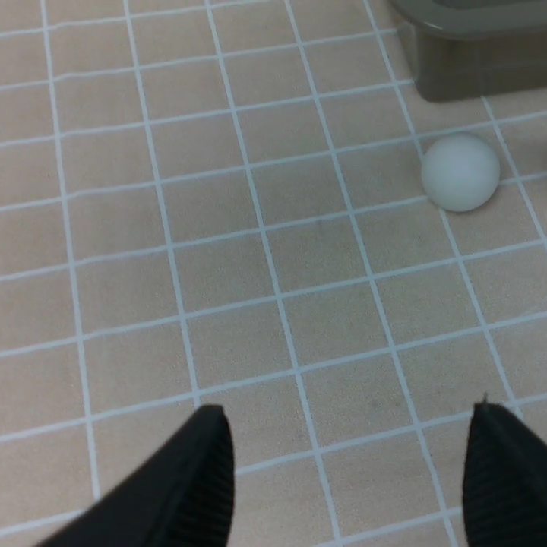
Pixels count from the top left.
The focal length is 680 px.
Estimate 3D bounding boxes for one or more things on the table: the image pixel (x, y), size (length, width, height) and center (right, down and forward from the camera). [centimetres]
white ball: [460, 172], [3.5, 3.0, 3.7], [9.3, -4.7, 34.3] cm

